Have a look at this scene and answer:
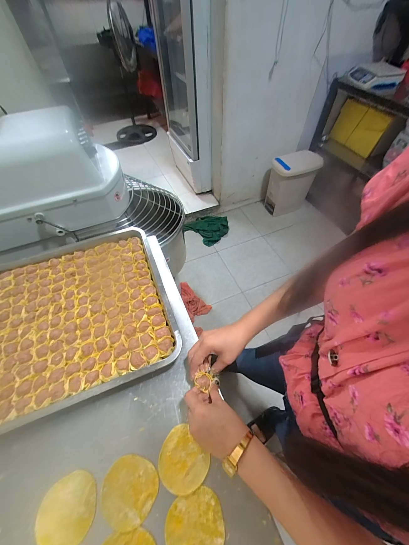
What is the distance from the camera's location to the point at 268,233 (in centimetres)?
174.5

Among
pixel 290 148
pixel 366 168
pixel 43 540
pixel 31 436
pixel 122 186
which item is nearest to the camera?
pixel 43 540

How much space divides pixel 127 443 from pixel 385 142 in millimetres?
1909

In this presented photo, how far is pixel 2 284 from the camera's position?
52.2cm

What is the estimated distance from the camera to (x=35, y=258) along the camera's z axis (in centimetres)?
56.2

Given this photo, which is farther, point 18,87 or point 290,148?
point 290,148

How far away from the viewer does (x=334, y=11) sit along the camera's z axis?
1.030 m

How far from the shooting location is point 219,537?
30.1 cm

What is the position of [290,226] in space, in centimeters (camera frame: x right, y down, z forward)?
(68.8, -36.9, 173.6)

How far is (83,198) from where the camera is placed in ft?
2.203

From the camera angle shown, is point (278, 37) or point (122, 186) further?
point (278, 37)

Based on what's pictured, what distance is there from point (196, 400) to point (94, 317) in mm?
284

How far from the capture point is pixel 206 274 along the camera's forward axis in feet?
5.108

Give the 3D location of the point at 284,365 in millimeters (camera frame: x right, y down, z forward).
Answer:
(136, 159, 369)

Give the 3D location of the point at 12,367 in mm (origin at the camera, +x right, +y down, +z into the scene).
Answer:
(-366, 181, 412)

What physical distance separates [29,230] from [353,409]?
884mm

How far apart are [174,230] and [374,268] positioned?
2.702 feet

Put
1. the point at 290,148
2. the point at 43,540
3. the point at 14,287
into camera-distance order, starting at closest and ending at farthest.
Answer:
the point at 43,540
the point at 14,287
the point at 290,148

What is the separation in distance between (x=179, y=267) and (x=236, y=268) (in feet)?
1.949

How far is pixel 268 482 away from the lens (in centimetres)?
25.8

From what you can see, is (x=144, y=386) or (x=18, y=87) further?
(x=18, y=87)

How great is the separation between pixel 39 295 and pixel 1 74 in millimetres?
1057

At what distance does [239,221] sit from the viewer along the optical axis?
1.850m
